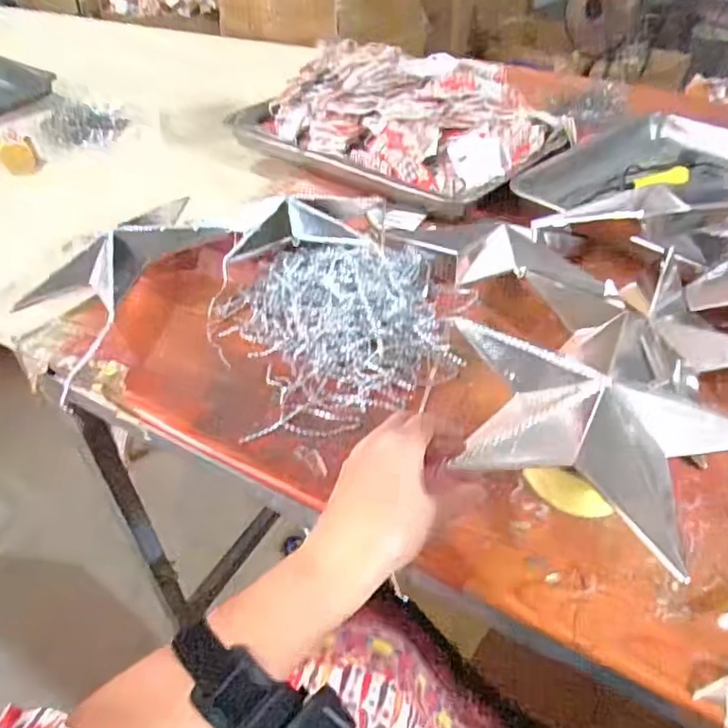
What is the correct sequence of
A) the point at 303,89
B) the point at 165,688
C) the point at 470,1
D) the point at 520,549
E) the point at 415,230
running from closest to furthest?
the point at 165,688
the point at 520,549
the point at 415,230
the point at 303,89
the point at 470,1

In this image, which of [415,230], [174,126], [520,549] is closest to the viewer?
[520,549]

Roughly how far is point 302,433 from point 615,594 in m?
0.274

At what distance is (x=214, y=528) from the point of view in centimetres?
113.6

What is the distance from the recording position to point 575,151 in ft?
3.028

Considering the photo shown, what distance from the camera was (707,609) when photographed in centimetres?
40.0

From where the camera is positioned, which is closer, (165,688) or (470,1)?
(165,688)

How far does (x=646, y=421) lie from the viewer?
419 millimetres

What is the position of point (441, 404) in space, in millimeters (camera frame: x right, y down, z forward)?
(72, 38, 538)

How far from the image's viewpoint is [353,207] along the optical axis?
0.782 metres

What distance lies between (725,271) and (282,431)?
0.471 m

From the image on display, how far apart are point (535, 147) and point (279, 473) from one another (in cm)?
65.1

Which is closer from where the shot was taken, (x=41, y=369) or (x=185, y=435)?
(x=185, y=435)

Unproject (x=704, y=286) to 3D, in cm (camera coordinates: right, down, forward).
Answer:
(35.3, -8.1, 59.5)

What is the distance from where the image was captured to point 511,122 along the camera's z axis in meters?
0.839

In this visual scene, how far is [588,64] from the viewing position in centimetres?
218.5

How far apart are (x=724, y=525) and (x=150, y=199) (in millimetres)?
1058

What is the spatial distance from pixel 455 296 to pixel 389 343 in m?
0.131

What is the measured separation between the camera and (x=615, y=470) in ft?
1.320

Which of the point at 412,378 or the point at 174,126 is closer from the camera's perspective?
the point at 412,378

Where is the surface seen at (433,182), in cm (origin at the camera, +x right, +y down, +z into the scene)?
(9.8, -25.4, 80.7)

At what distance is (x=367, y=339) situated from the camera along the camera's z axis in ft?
1.904

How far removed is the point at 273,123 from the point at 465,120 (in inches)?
13.01
